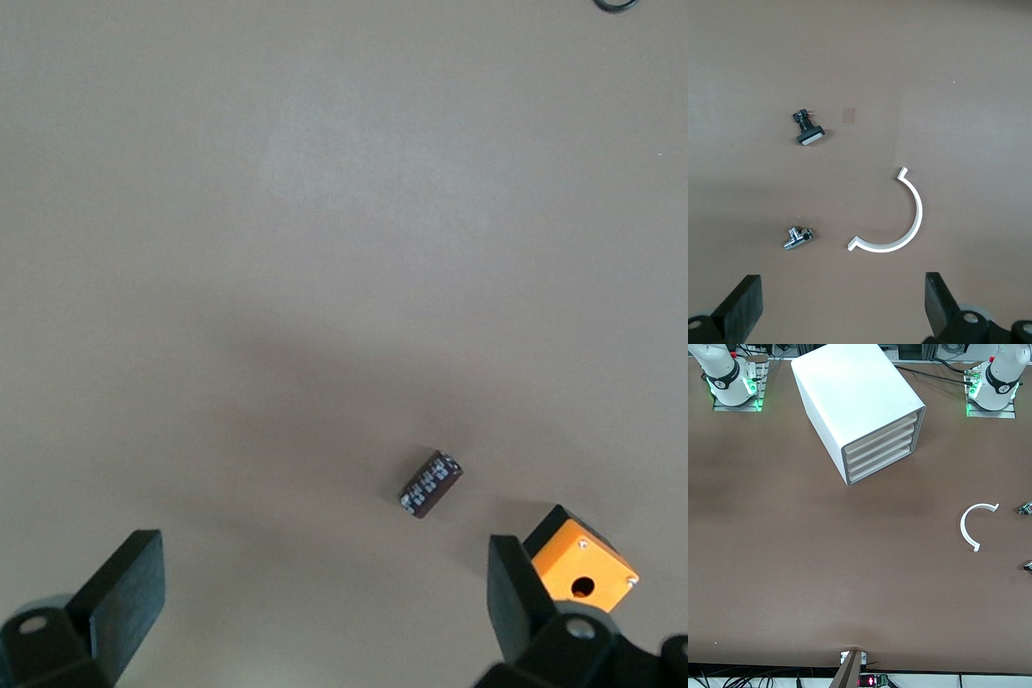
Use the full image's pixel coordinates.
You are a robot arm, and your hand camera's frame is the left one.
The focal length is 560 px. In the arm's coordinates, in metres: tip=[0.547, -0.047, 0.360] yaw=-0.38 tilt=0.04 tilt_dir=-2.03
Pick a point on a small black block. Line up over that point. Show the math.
Small black block: pixel (430, 484)
Spot straight below the gripper: (353, 351)
Gap right in the picture: about 0.071 m
Gap up in the picture: about -0.124 m
Picture right, in the arm's axes = (cos(yaw), sin(yaw)) = (cos(-0.38), sin(-0.38)) = (0.929, -0.371)
Picture up, in the arm's axes = (-sin(yaw), cos(yaw)) = (0.371, 0.929)
Move = gap right * picture right + gap up * picture up = 0.071 * (0.929, -0.371) + (-0.124) * (0.371, 0.929) = (0.020, -0.142) m
New position = tip + move = (0.547, -0.047) + (0.020, -0.142) = (0.567, -0.189) m
Length of the move = sqrt(0.020^2 + (-0.142)^2) = 0.143 m
Lined up to begin with (within 0.02 m)? 0.143 >= 0.02, so no
